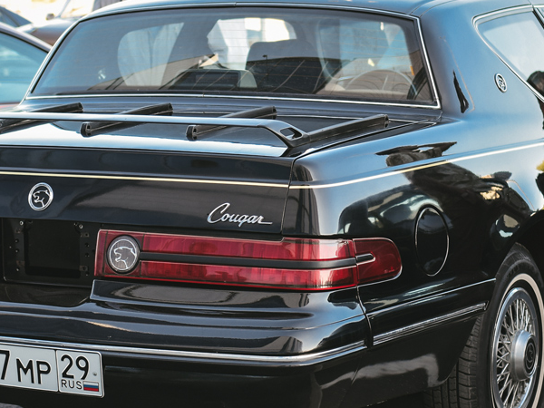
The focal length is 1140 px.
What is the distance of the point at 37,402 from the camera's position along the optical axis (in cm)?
312

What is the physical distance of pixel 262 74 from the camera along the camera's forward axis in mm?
3978

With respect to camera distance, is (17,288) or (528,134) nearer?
(17,288)

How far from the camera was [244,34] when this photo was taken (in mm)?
4095

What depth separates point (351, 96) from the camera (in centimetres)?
380

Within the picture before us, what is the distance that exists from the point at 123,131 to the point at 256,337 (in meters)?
0.81

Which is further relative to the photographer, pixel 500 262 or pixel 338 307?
pixel 500 262

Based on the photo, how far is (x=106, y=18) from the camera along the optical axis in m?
4.51

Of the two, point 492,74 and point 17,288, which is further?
point 492,74

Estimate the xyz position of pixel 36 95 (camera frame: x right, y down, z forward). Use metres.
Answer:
(-0.91, -0.42, 4.39)

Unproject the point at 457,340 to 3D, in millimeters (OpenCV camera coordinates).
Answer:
(547, 402, 3372)

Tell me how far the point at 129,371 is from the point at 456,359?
100cm

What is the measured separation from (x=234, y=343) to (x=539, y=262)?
5.14 ft

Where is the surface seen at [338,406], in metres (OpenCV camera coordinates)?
(0.18, 0.54, 3.04)

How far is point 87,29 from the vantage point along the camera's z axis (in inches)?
178

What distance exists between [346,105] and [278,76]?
30 cm

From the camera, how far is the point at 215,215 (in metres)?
3.00

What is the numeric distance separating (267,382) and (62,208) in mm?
758

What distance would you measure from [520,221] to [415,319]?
2.19 ft

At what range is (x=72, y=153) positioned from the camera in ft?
10.5

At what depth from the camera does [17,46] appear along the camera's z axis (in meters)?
6.20
